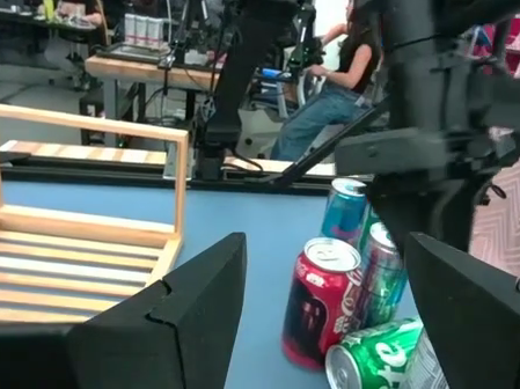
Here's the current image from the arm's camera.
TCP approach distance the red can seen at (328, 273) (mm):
193
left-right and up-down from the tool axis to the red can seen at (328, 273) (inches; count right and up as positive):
+0.9, -5.4
